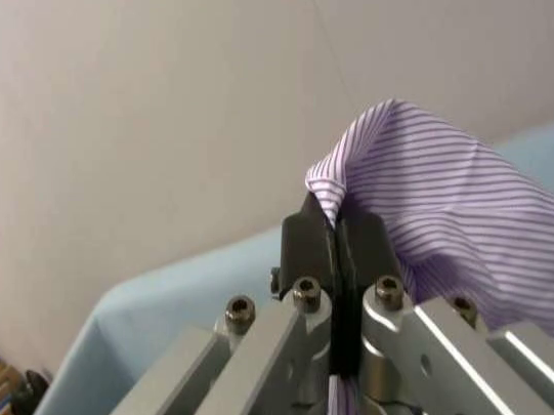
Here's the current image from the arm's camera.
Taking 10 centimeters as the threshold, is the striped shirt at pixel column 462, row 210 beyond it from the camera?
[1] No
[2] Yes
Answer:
2
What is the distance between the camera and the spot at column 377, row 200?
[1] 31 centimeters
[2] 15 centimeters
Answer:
2
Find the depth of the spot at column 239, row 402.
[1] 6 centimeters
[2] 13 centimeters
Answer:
1
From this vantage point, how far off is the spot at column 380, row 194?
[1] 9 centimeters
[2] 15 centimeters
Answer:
2
